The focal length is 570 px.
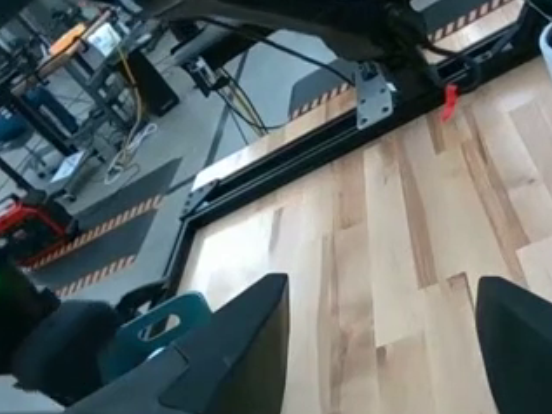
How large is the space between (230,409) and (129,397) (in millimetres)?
12

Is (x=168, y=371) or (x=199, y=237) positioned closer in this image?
(x=168, y=371)

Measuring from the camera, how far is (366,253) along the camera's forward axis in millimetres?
545

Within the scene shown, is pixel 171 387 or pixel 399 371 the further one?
pixel 399 371

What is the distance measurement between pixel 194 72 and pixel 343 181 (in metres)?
0.545

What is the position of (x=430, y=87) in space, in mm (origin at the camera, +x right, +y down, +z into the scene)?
(188, -144, 665)

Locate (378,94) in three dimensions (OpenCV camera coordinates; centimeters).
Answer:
(13.4, -14.5, 71.6)

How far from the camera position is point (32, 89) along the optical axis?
13.652 feet

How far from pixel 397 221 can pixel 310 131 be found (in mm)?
257

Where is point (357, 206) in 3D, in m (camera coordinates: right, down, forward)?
(0.091, -0.001, 0.612)

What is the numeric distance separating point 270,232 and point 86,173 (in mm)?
4099

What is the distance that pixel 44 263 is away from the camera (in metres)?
3.669

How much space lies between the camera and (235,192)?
2.586 ft

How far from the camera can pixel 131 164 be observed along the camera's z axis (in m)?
4.107

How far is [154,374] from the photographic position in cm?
6.9

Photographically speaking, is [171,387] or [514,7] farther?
[514,7]

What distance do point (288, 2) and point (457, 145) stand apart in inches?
8.96

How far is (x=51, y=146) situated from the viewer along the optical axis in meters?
4.372

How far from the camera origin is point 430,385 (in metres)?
0.396

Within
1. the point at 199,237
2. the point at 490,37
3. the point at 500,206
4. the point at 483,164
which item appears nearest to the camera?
the point at 500,206

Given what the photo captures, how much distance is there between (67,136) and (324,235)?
4.127 metres

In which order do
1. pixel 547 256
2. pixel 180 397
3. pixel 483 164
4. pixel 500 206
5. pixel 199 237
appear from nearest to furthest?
pixel 180 397 < pixel 547 256 < pixel 500 206 < pixel 483 164 < pixel 199 237

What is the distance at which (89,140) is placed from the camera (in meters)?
4.459
